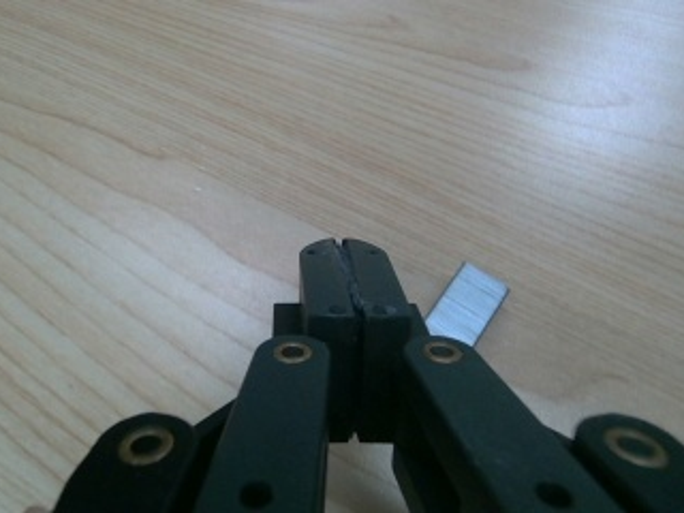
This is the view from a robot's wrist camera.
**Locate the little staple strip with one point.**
(x=469, y=306)

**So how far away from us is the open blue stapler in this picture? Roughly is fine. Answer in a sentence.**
I can't answer that: there isn't an open blue stapler in the photo.

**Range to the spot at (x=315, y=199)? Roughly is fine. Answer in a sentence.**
From the lens, the spot at (x=315, y=199) is about 14 cm away.

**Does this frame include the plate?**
Nope

